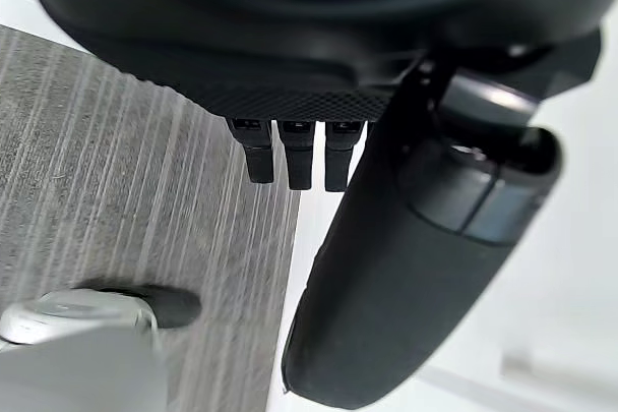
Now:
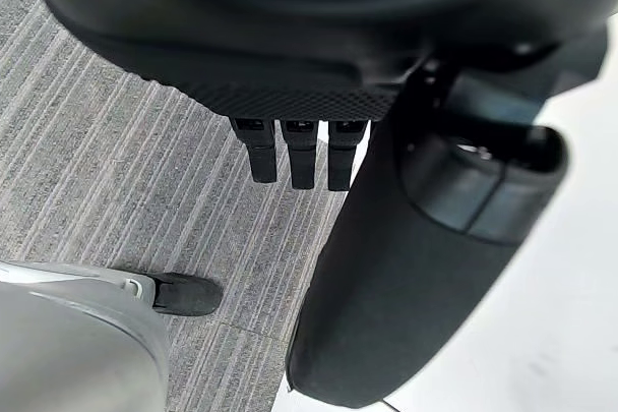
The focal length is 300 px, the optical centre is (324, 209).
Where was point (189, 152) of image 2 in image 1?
[133, 154]
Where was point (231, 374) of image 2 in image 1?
[224, 367]
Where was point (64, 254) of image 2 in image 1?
[22, 285]
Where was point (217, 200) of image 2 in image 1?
[174, 199]
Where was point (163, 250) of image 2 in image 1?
[128, 261]
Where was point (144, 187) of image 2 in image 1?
[93, 199]
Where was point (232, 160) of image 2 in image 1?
[181, 154]
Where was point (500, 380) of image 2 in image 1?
hidden
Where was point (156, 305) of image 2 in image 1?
hidden
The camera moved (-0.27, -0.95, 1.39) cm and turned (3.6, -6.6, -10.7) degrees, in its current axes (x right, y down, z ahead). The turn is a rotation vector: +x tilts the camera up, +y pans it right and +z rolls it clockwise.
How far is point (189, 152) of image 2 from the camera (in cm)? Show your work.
In image 1: (133, 154)
Lens distortion: small
Corrected for the turn = (133, 154) rotated by (-3.6, 6.6, 10.7) degrees = (191, 147)
Disparity in y = 147 - 152 = -5 px, too small to triangulate
Estimated depth ≈ 57.0 cm
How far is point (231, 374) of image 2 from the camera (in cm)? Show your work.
In image 1: (224, 367)
Lens distortion: small
Corrected for the turn = (224, 367) rotated by (-3.6, 6.6, 10.7) degrees = (229, 367)
Disparity in y = 367 - 374 = -7 px, too small to triangulate
Estimated depth ≈ 54.9 cm
